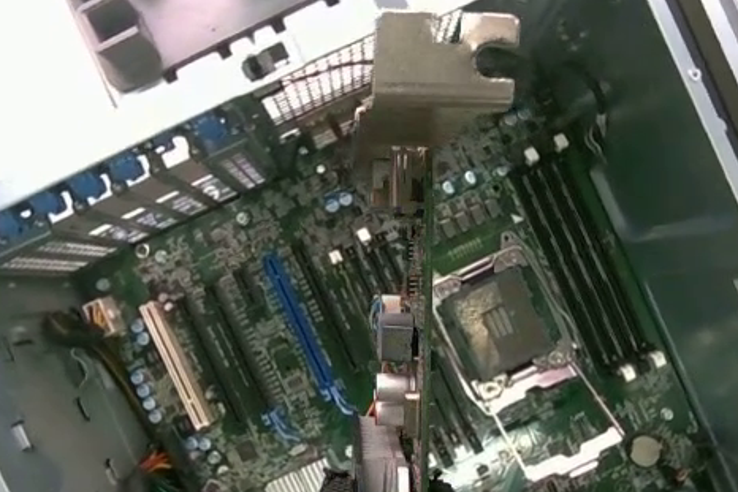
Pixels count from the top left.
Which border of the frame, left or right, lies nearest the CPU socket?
right
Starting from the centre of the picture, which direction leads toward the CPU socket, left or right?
right
